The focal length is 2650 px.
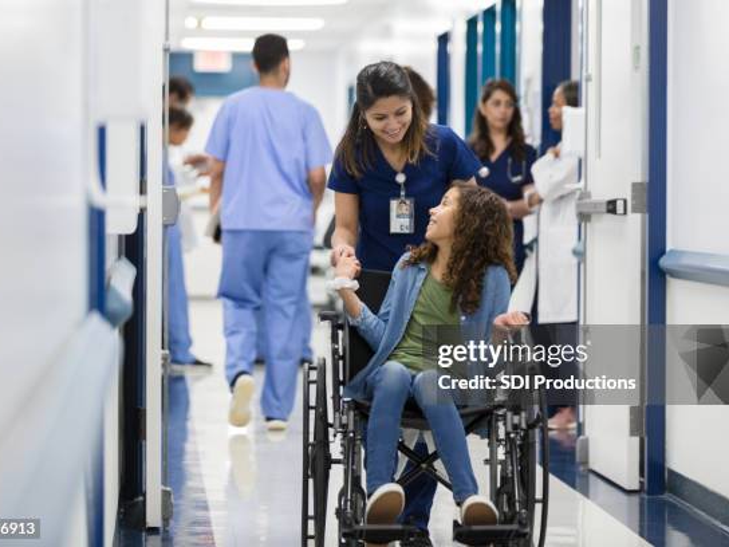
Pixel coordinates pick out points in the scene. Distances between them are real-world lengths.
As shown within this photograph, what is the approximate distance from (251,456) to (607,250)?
68.1 inches

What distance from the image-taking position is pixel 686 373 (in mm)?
8327

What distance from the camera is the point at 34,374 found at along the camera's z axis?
3.13m

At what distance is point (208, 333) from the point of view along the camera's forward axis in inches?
791

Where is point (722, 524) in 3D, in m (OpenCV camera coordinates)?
(1.04, 0.73, 7.70)

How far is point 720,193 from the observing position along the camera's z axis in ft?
25.5

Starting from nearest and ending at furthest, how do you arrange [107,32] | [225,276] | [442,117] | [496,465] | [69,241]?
1. [107,32]
2. [69,241]
3. [496,465]
4. [225,276]
5. [442,117]

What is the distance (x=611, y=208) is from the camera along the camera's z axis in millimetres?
8908

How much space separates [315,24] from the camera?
88.2 ft

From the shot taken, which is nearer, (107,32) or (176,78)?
(107,32)

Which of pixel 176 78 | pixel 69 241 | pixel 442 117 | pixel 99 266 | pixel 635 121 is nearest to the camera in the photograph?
pixel 69 241

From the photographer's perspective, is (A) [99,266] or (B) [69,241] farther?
(A) [99,266]

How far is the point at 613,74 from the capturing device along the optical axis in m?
9.13

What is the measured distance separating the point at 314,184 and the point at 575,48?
2.63m

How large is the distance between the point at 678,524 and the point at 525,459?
1.95m

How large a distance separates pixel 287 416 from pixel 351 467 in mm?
5436

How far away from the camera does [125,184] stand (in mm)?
5499

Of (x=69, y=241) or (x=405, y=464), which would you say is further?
(x=405, y=464)

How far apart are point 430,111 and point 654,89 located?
1.93 m

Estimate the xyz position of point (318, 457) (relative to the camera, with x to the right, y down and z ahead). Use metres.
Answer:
(-0.10, 0.41, 5.96)

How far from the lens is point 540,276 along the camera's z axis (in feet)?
36.8

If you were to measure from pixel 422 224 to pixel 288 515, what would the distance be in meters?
1.57

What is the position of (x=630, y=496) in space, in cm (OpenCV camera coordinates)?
(87, 73, 865)
